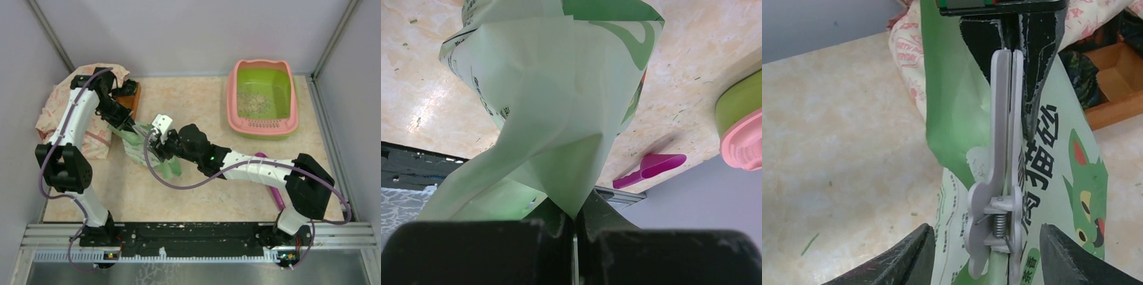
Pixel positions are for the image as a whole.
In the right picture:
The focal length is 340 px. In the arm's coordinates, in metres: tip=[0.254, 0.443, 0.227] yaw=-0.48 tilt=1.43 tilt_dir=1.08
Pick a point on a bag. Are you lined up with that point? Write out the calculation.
Bag: pixel (1065, 175)
Where the gripper would land if it went straight down: (986, 247)
Error right in the picture ≈ 0.059 m
Error up in the picture ≈ 0.075 m
Picture right, in the arm's axes = (cos(yaw), sin(yaw)) = (cos(-0.48), sin(-0.48)) = (0.887, -0.462)
Picture up, in the arm's axes = (-sin(yaw), cos(yaw)) = (0.462, 0.887)
Move = error right · picture right + error up · picture up = 0.059 · (0.887, -0.462) + 0.075 · (0.462, 0.887) = (0.087, 0.039) m
New position = tip + move = (0.254, 0.443) + (0.087, 0.039) = (0.341, 0.482) m
Distance to move = √(0.087² + 0.039²) = 0.095 m
Lined up (within 0.02 m)? 0.095 ≥ 0.02, so no
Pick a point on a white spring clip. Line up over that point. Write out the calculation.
White spring clip: pixel (1001, 190)
Where the gripper would land if it went straight down: (986, 247)
Error right in the picture ≈ 0.005 m
Error up in the picture ≈ 0.024 m
Picture right, in the arm's axes = (cos(yaw), sin(yaw)) = (cos(-0.48), sin(-0.48)) = (0.887, -0.462)
Picture up, in the arm's axes = (-sin(yaw), cos(yaw)) = (0.462, 0.887)
Move = error right · picture right + error up · picture up = 0.005 · (0.887, -0.462) + 0.024 · (0.462, 0.887) = (0.016, 0.019) m
New position = tip + move = (0.254, 0.443) + (0.016, 0.019) = (0.270, 0.462) m
Distance to move = √(0.016² + 0.019²) = 0.025 m
Lined up before the move (within 0.02 m)? 0.025 ≥ 0.02, so no
